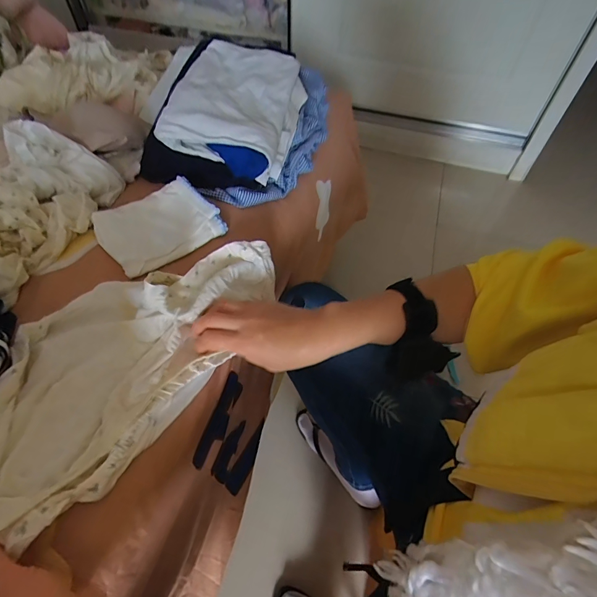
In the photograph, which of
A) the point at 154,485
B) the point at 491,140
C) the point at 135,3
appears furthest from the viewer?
the point at 135,3

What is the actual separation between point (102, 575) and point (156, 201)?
16.29 inches

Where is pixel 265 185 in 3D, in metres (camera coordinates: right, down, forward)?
(-0.048, -0.164, 0.521)

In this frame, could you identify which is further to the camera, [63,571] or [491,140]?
[491,140]

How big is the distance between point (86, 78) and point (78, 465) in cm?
59.7

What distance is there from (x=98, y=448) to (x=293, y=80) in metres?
0.56

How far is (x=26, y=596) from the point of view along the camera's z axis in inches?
9.15

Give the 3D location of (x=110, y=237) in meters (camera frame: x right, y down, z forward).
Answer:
(-0.236, -0.077, 0.452)

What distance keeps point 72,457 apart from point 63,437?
0.83 inches

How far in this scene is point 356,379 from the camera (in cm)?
48.3

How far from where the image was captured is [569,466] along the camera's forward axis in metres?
0.18

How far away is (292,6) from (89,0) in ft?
2.54

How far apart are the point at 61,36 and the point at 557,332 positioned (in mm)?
995

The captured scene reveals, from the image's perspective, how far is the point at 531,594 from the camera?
143 millimetres

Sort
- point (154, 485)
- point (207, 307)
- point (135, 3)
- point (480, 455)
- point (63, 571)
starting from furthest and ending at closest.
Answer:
point (135, 3), point (207, 307), point (154, 485), point (63, 571), point (480, 455)

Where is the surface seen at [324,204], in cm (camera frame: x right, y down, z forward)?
(4.7, -17.0, 65.3)

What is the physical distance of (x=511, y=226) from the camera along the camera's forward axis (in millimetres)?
1807

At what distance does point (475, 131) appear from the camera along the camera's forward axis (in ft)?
3.98

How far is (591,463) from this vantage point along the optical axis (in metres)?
0.17

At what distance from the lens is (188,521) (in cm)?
39.0

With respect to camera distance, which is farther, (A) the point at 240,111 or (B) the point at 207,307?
(A) the point at 240,111

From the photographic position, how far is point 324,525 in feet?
2.35

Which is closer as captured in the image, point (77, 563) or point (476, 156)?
point (77, 563)
